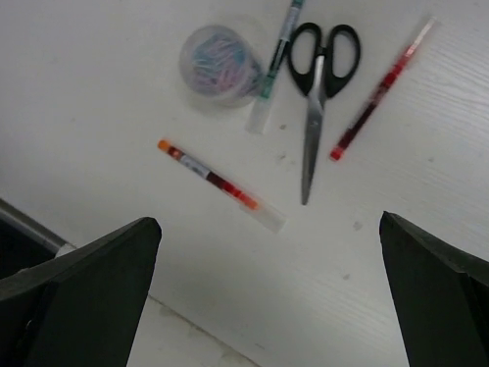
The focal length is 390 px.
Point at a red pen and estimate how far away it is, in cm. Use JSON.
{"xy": [399, 67], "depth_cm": 32.0}
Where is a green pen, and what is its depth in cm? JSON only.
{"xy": [257, 122], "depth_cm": 35.1}
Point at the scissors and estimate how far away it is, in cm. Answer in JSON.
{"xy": [317, 82], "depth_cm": 33.6}
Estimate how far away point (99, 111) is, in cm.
38.4
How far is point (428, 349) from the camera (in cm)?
10.2
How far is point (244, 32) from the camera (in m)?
0.35
